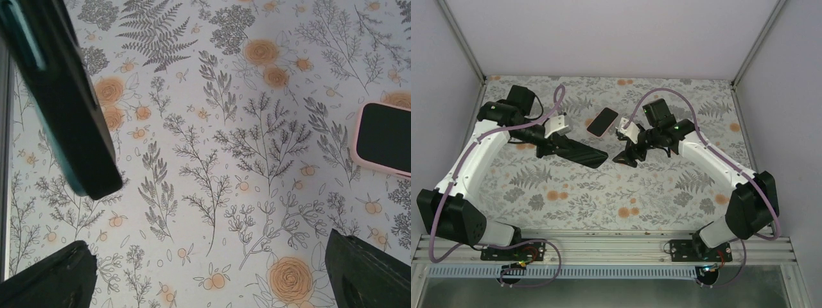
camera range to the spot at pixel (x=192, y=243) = 27cm
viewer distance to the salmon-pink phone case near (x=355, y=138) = 28cm
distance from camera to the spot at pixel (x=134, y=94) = 34cm
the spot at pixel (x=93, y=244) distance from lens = 27cm
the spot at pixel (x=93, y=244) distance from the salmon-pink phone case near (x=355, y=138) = 29cm
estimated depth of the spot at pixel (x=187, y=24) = 37cm
